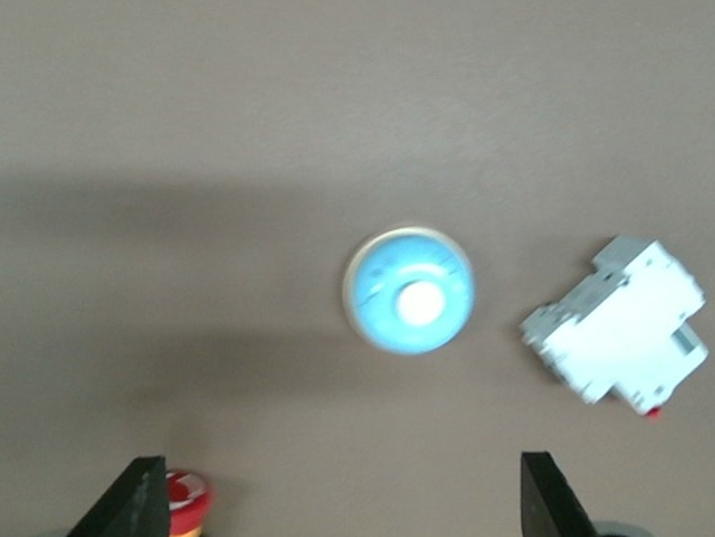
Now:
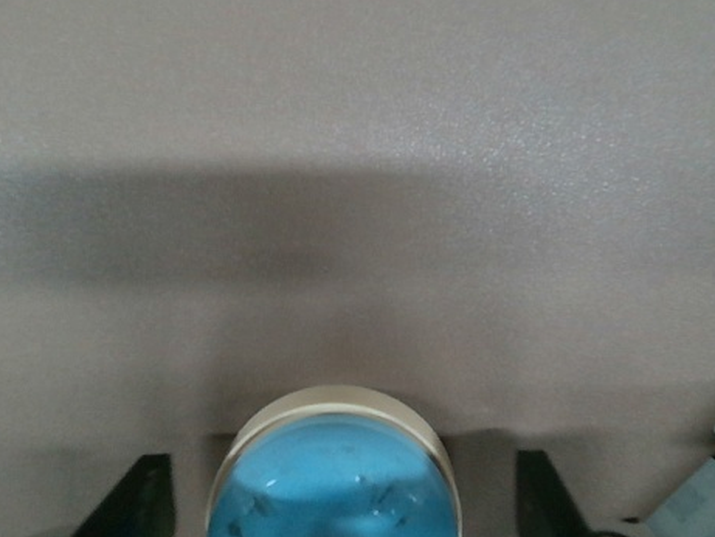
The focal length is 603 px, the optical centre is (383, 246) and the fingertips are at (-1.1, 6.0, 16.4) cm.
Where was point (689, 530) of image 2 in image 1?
[578, 300]
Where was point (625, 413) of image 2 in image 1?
[549, 248]
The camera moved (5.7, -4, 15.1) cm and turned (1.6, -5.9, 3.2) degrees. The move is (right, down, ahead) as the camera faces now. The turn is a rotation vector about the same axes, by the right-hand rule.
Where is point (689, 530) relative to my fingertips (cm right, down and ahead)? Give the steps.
In image 1: (578, 300)
Lens distortion: small
With the camera's turn undone = (578, 300) rotated by (-1.6, 5.9, -3.2) degrees = (653, 306)
Parallax in y = 306 - 530 = -224 px
Pixels from centre = 306 - 246 = 60 px
Depth = (focal length × move down - pixels from centre × move ahead) / parallax = (603 × (-4) - 60 × 15.1) / (-224) = (-2412 - 906) / (-224) = -3318 / (-224) = 14.8 cm
Right of the camera ≈ 7.6 cm
Down from the camera ≈ 7.1 cm
From the fingertips = (right, down, depth) - fingertips = (7.6, 7.1, 14.8) - (-1.1, 6.0, 16.4) = (8.7, 1.1, -1.6) cm
Between the fingers? no
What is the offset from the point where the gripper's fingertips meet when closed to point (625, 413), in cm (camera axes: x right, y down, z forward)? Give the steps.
In image 1: (549, 248)
Lens distortion: small
With the camera's turn undone = (549, 248) rotated by (-1.6, 5.9, -3.2) degrees = (618, 254)
Parallax in y = 254 - 413 = -159 px
Pixels from centre = 254 - 246 = 8 px
Depth = (focal length × move down - pixels from centre × move ahead) / parallax = (603 × (-4) - 8 × 15.1) / (-159) = (-2412 - 120.8) / (-159) = -2532.8 / (-159) = 15.9 cm
Right of the camera ≈ 6.5 cm
Down from the camera ≈ 4.5 cm
From the fingertips = (right, down, depth) - fingertips = (6.5, 4.5, 15.9) - (-1.1, 6.0, 16.4) = (7.6, -1.5, -0.5) cm
Between the fingers? no
